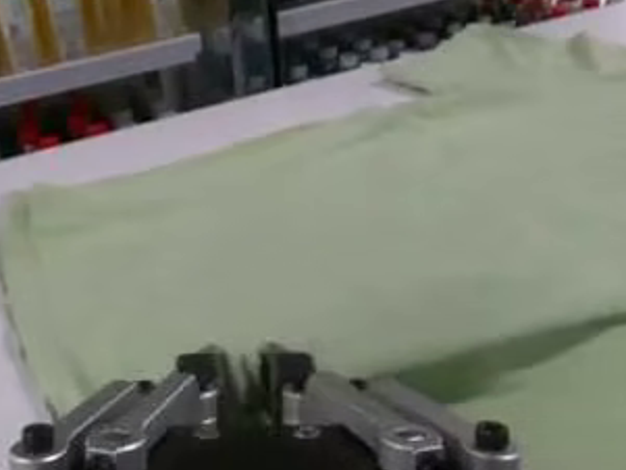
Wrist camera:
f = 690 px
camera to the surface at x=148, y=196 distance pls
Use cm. 42.2cm
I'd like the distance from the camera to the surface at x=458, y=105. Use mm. 515mm
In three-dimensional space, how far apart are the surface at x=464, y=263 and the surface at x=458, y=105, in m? 0.189m
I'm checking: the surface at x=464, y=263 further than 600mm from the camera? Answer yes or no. no
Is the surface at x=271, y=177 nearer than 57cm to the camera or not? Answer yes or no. yes
